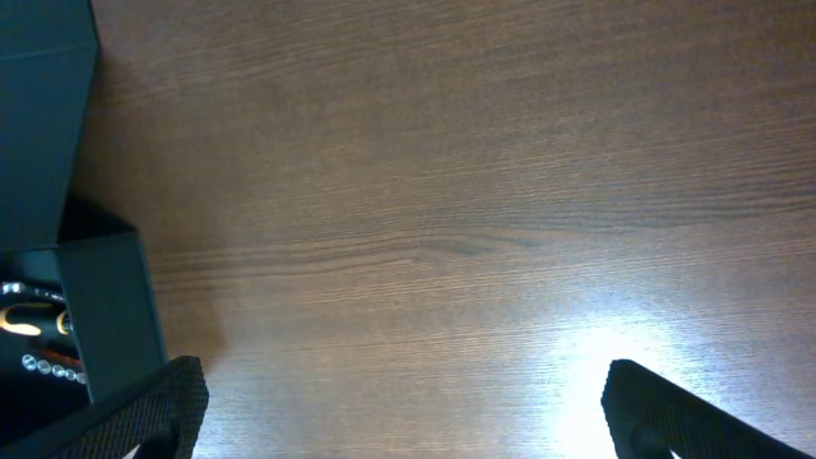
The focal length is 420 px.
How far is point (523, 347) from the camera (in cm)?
35.8
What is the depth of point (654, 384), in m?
0.08
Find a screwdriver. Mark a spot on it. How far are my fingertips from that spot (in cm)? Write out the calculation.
Where the fingertips would meet: at (403, 380), depth ≈ 9.5 cm
Screwdriver: at (29, 319), depth ≈ 38.4 cm
Forward = object depth - fingertip depth = 38.4 - 9.5 = 28.9 cm
Right of the fingertips ≈ -35.1 cm
Down from the fingertips ≈ 5.1 cm
Total distance = √(forward² + right² + down²) = √(28.9² + (-35.1)² + 5.1²) = 45.8 cm
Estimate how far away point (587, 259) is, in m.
0.34
